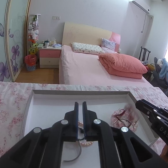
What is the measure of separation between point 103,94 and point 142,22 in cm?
319.2

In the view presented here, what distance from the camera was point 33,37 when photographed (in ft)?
4.719

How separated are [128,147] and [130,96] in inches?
11.10

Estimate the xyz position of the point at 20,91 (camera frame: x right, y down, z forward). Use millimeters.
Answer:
(-205, 26, 234)

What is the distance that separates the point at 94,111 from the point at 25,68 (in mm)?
1931

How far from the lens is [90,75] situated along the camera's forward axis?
3.406 feet

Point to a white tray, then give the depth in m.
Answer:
(54, 102), 0.232 m

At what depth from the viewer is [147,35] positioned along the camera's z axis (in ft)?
6.917

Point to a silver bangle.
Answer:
[77,156]

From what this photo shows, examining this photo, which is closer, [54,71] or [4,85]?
[4,85]

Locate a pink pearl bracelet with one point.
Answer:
(88, 144)

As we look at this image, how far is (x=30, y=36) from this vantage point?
1.411 metres

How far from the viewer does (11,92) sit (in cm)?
21.7

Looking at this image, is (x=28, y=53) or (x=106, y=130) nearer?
(x=106, y=130)

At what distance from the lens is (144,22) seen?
1874mm

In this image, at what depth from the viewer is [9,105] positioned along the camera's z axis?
18.2 centimetres

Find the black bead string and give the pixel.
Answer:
[81, 130]

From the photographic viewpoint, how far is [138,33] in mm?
2107

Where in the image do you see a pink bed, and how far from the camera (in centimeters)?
[95, 71], 114.1 centimeters

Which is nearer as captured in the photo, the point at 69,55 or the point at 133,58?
the point at 133,58

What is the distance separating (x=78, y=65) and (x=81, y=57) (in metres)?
0.317

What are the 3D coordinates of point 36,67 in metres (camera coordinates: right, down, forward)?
(-1.035, -0.360, 1.735)
